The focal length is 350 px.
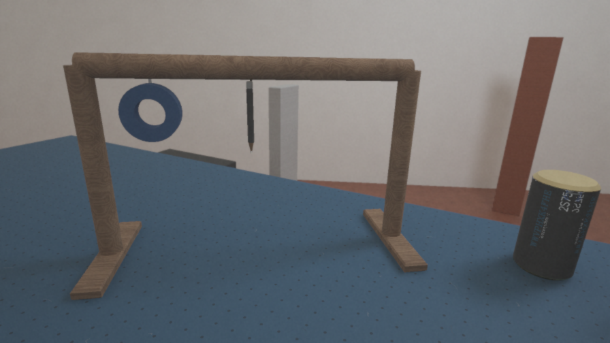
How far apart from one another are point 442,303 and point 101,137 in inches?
16.48

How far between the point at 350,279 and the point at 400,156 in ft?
0.55

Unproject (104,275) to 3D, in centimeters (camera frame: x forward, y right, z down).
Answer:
(39.6, -22.5, 11.7)

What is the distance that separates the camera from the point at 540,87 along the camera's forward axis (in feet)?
7.41

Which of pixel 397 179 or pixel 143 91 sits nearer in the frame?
pixel 143 91

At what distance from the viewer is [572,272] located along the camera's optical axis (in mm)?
424

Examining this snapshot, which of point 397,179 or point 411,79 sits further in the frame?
point 397,179

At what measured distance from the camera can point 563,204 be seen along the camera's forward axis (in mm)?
394

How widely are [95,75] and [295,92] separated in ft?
5.07

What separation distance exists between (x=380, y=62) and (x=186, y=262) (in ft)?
1.12

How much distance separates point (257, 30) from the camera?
2757mm

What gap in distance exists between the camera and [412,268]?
432 mm

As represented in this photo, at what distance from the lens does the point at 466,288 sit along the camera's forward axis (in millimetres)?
409

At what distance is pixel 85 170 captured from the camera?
0.40 m

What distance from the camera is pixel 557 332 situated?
347 millimetres

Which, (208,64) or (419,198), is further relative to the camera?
(419,198)

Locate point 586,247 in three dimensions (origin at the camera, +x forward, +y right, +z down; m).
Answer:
(0.502, 0.401, 0.108)

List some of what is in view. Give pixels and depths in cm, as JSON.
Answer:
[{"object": "can", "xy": [555, 223], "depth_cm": 40.4}, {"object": "pencil", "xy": [250, 113], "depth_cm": 41.2}]
